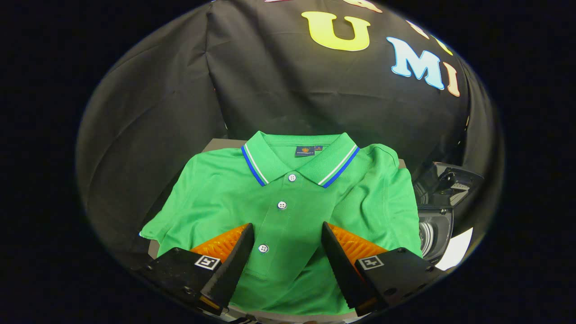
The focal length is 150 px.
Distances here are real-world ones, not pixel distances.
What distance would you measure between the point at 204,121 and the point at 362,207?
74.4 cm

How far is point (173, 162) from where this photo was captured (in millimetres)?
473

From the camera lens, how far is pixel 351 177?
0.562 ft

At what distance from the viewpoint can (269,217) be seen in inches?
5.35

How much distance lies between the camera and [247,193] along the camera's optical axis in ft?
0.55

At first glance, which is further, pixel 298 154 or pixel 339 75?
pixel 339 75

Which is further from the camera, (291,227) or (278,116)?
(278,116)

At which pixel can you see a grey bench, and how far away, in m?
(215, 144), 0.264 m

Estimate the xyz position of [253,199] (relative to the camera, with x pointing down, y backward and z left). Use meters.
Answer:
(0.046, -0.159, 0.045)

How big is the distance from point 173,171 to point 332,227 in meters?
0.67

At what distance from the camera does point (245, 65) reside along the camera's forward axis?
50.4 cm

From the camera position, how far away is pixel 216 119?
2.161 ft

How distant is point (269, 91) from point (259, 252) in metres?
0.73

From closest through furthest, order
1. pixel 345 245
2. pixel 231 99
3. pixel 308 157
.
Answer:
pixel 345 245
pixel 308 157
pixel 231 99

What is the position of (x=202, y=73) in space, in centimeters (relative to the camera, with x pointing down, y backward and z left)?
(-51.3, -46.0, 44.0)

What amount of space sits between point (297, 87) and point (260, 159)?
0.59 m

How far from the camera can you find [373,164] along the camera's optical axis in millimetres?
180

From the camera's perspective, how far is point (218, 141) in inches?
10.86
